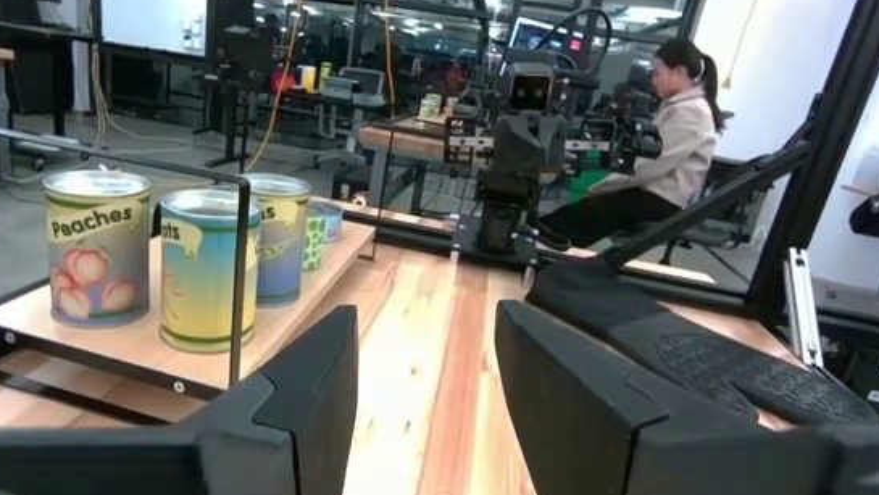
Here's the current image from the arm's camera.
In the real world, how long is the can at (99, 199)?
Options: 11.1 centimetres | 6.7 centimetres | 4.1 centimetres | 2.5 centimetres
11.1 centimetres
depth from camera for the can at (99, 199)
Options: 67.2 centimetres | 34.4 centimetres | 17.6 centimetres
34.4 centimetres
